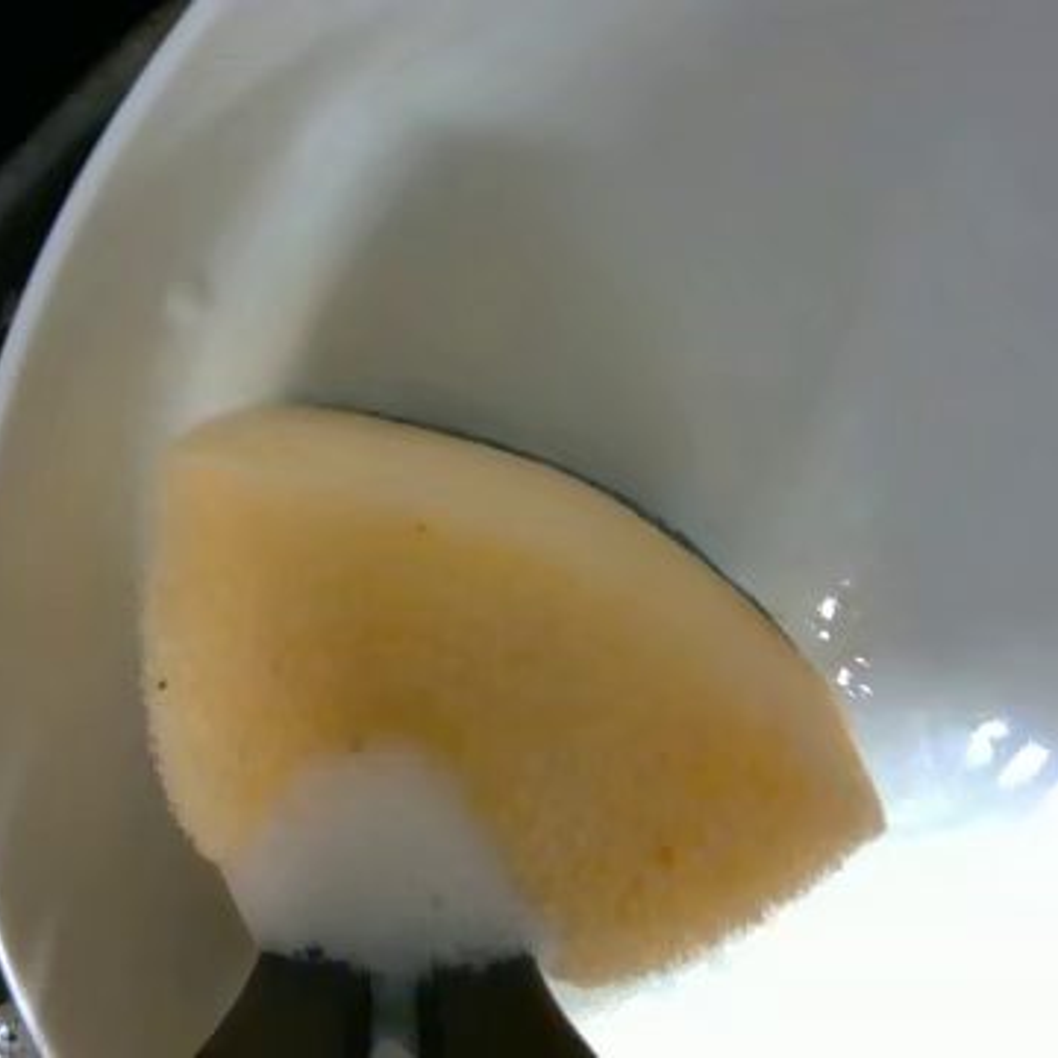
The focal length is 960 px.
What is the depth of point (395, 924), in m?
0.07
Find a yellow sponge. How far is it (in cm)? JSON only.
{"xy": [489, 703], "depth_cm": 9.6}
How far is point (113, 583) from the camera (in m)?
0.10
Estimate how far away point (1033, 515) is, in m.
0.10
